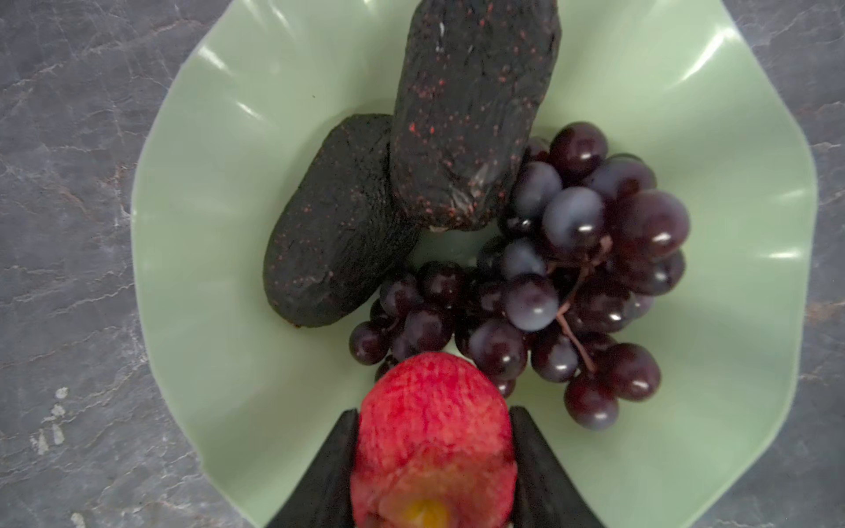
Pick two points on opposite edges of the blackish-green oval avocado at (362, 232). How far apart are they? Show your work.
Physical size ≈ 5.0 cm
Edge pixels: (294, 192), (405, 257)
Size in pixels = √((405 − 294)² + (257 − 192)²) = 129 px
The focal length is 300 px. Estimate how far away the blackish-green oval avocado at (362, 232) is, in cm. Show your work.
Distance from the camera = focal length × physical size ÷ size in pixels = 300 × 5.0 ÷ 129 = 11.6 cm
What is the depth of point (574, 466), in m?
0.11
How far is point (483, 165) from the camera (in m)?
0.08
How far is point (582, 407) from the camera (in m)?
0.11
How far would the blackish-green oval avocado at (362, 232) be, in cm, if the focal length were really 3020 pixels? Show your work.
Distance from the camera = focal length × physical size ÷ size in pixels = 3020 × 5.0 ÷ 129 = 117.1 cm
